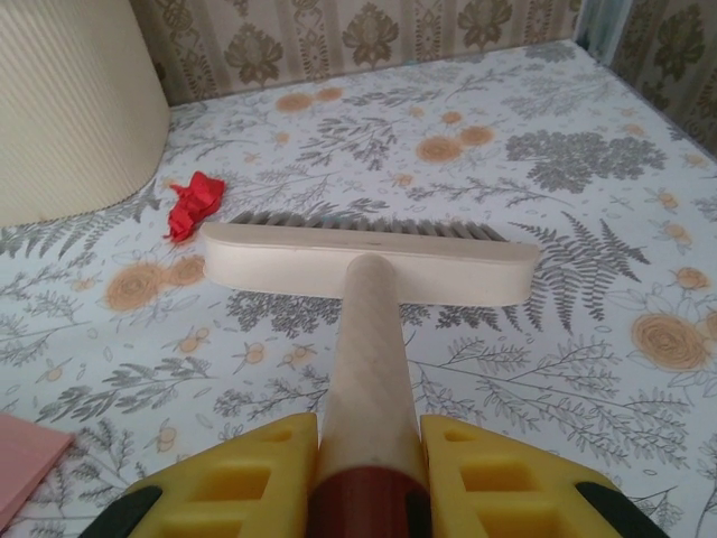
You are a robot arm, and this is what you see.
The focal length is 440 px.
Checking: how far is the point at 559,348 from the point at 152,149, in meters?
0.392
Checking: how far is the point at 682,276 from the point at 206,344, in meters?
0.323
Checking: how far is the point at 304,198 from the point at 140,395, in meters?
0.196
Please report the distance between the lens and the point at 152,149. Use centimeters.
41.9
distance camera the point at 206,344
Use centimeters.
29.1
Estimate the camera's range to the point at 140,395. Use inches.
10.7
